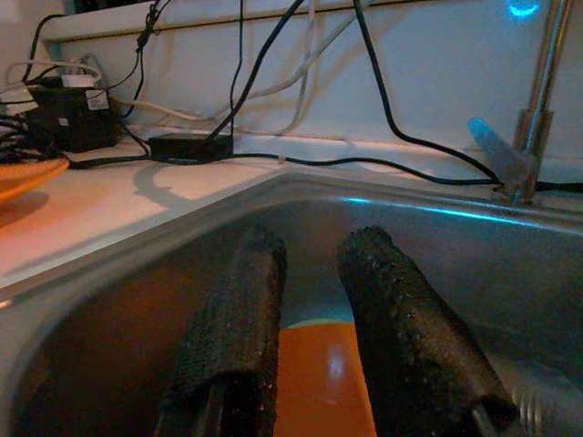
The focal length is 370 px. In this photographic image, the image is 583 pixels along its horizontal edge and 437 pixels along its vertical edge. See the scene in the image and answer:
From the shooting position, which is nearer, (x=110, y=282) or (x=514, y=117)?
(x=110, y=282)

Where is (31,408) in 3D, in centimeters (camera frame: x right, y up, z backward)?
(-12.4, -9.2, -17.3)

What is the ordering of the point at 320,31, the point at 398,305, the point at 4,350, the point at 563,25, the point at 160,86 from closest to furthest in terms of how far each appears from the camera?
1. the point at 398,305
2. the point at 4,350
3. the point at 563,25
4. the point at 320,31
5. the point at 160,86

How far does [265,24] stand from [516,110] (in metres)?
0.322

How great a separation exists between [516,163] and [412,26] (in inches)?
7.42

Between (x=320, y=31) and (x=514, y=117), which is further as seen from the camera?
(x=320, y=31)

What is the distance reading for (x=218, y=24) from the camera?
0.522 metres

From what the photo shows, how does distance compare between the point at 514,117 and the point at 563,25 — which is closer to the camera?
the point at 563,25

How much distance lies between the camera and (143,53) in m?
0.630

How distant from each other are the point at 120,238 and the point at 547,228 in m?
0.370

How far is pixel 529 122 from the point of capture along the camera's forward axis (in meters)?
0.336

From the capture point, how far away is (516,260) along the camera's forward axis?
1.112ft

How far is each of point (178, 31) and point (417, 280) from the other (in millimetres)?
615

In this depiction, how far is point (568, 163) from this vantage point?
375mm

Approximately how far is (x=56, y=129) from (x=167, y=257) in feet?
1.635

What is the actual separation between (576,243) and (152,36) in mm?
646

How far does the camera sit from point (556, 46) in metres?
0.310

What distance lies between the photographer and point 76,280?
0.242 meters

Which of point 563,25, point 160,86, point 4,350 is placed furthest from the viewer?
point 160,86

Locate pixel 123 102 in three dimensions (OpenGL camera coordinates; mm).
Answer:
(-313, 210, -676)

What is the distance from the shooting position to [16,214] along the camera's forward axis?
35.9cm

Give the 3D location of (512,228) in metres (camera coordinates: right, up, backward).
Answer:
(0.203, -0.013, -0.334)

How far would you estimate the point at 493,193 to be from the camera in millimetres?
379
